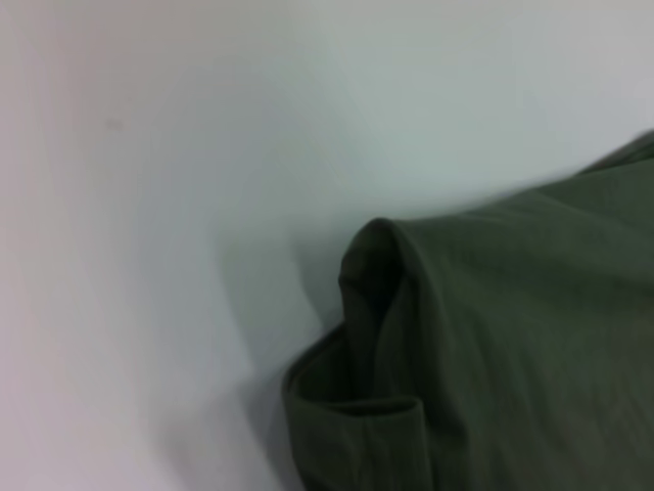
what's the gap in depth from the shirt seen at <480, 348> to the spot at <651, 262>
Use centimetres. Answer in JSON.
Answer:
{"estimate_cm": 8.0}
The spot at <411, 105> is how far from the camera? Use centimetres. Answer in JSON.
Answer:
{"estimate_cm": 28.3}
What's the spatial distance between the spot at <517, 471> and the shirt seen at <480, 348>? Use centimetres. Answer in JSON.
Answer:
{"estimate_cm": 4.5}
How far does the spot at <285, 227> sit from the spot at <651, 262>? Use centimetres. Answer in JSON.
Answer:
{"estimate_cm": 17.9}
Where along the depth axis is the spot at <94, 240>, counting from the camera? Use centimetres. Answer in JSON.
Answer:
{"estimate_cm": 18.6}
